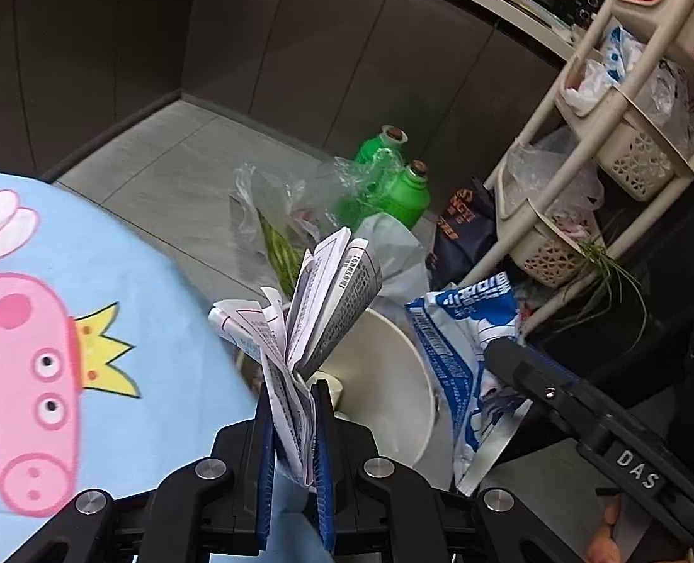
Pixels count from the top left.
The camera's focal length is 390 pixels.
Operator: I need to know which is nearer the camera, the point at x=536, y=289 or the point at x=624, y=304. Tell me briefly.
Robot: The point at x=624, y=304 is nearer.
Operator: How much more distant from the viewpoint is the point at x=531, y=204 than the point at x=63, y=381 (centimetres)? Tell me briefly.
Robot: Close to 49.4 cm.
Operator: How far is the point at x=63, y=381 located from the point at x=84, y=456 (centimetres)? Tell me briefly.
Robot: Best guess: 4.5 cm.
Operator: camera to the point at x=84, y=456 distance pls
In centimetres, please. Tell me briefly.
Robot: The camera is 15.0 cm from the point at x=84, y=456.
Operator: Is the point at x=89, y=409 nearer the camera than the point at x=216, y=201, or is it the reverse? Tell me briefly.
Robot: That's the point at x=89, y=409.
